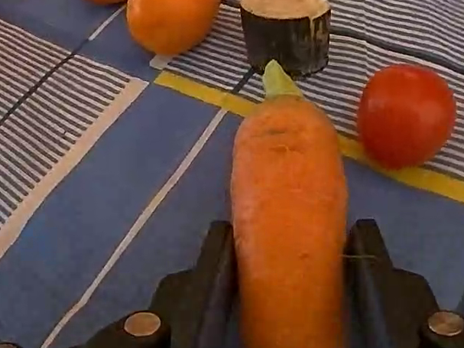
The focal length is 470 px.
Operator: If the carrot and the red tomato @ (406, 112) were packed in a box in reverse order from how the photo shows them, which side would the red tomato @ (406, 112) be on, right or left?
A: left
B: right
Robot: A: left
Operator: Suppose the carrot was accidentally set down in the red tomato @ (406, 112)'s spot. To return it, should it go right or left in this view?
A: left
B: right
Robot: A: left
